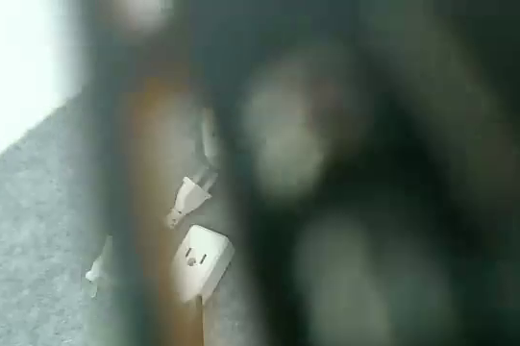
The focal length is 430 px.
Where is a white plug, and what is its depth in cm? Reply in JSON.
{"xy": [205, 254], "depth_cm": 27.9}
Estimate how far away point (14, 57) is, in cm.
38.9
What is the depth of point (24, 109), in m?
0.42
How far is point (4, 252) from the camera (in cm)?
36.1
